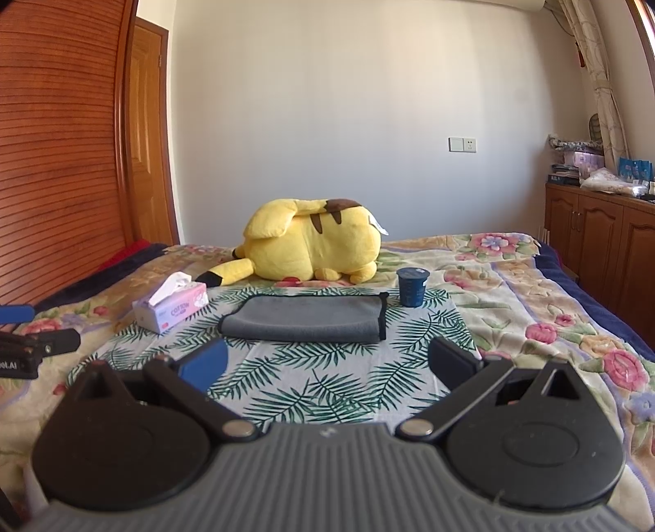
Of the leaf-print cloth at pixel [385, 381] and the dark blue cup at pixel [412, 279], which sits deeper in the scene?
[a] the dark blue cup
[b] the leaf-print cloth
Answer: [a] the dark blue cup
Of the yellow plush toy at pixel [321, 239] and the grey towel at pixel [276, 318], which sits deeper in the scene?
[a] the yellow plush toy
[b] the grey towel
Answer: [a] the yellow plush toy
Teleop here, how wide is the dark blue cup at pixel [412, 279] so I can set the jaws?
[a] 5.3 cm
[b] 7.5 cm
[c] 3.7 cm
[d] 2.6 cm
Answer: [a] 5.3 cm
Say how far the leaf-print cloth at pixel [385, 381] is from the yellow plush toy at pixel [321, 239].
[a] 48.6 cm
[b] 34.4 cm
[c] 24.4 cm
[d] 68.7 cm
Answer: [a] 48.6 cm
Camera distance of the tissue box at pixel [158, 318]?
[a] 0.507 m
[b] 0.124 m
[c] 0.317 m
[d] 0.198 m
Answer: [a] 0.507 m
